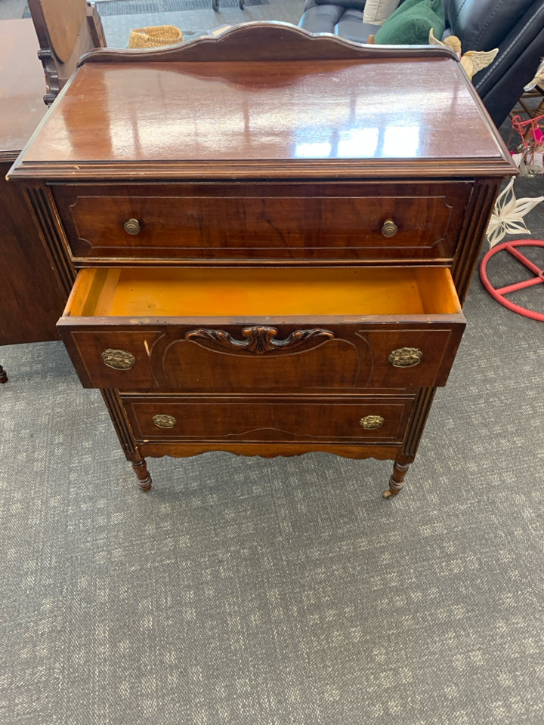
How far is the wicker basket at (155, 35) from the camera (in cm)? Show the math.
Edges: (128, 40), (182, 34)
Actual size ≈ 16.6 cm
Apparent size = √((182 - 128)² + (40 - 34)²) = 54 px
Focal length ≈ 510 px
Distance = focal length · actual size / apparent size = 510 · 16.6 / 54 = 156.8 cm
